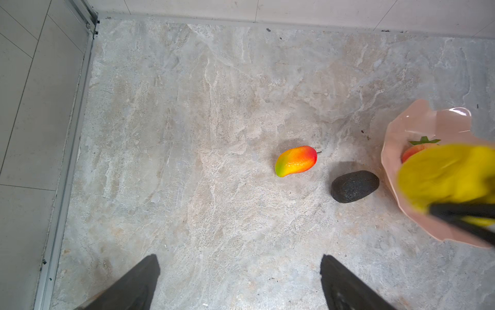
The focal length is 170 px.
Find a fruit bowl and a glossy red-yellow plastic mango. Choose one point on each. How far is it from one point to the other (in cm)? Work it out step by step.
Fruit bowl: at (446, 125), depth ≈ 38.0 cm
Glossy red-yellow plastic mango: at (296, 160), depth ≈ 31.0 cm
Offset across the image ≈ 35.7 cm
Depth offset = 38.0 - 31.0 = 7.0 cm
Distance = sqrt(offset across the image^2 + depth offset^2) = sqrt(35.7^2 + 7.0^2) = 36.4 cm
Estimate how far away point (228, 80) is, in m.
0.370
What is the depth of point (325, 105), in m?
0.383
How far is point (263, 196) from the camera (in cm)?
32.6
